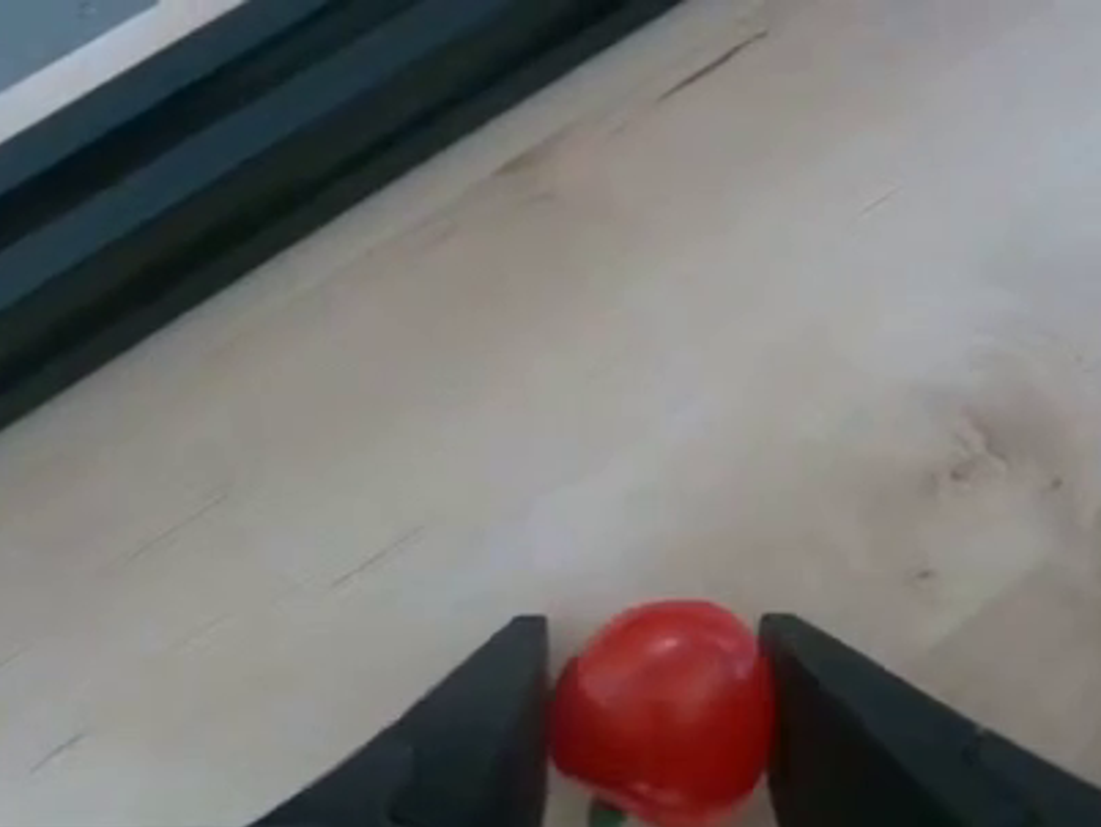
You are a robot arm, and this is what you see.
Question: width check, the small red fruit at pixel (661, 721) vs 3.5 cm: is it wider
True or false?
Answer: false

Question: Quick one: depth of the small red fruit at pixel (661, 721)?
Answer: 91 mm.

